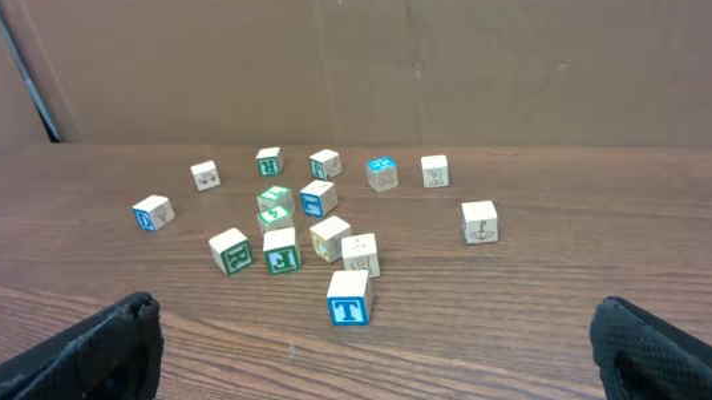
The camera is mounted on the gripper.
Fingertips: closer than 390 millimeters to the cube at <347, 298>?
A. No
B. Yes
B

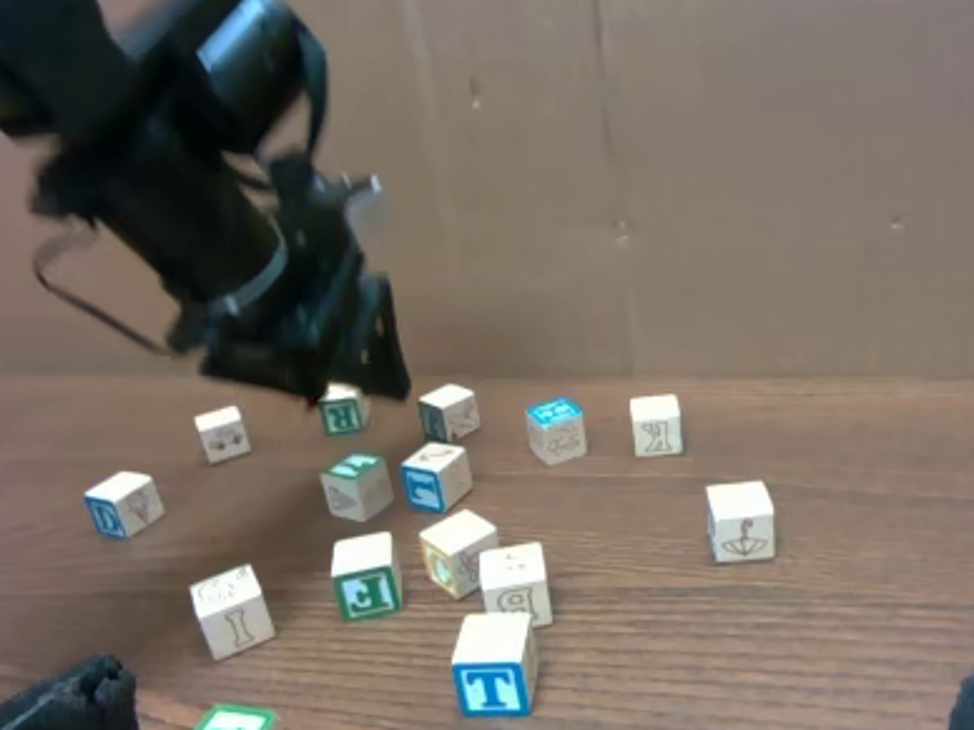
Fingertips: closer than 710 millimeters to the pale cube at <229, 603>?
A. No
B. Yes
B

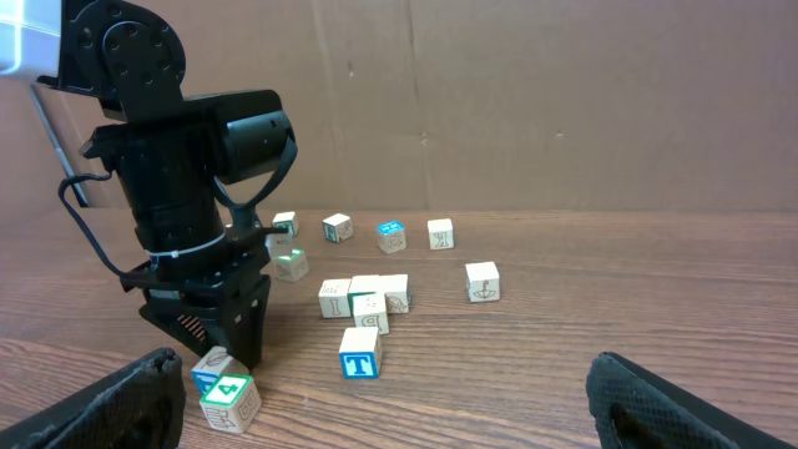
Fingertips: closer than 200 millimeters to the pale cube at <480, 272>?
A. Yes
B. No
B

